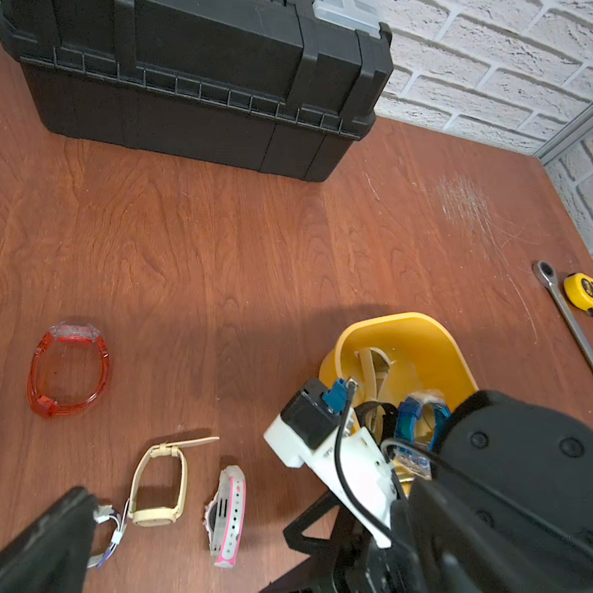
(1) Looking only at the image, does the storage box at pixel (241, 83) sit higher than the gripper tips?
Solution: yes
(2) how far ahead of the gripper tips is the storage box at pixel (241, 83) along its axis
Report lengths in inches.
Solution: 14.5
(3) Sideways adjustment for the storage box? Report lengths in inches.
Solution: left 0.7
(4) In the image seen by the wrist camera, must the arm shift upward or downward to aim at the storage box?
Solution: up
